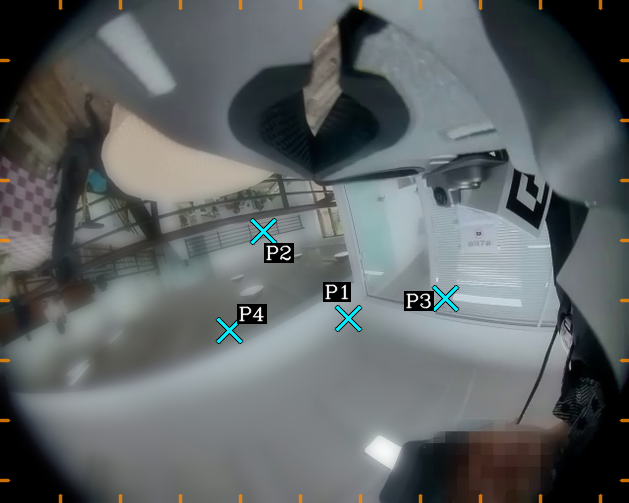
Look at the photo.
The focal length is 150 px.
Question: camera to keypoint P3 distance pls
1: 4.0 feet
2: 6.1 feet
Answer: 1

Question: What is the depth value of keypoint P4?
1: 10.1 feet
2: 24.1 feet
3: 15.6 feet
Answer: 3

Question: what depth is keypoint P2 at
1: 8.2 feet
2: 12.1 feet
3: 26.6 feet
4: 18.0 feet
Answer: 3

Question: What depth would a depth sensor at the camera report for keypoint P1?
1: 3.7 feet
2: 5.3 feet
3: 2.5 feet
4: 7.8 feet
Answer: 4

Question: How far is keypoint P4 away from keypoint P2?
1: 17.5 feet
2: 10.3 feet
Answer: 1

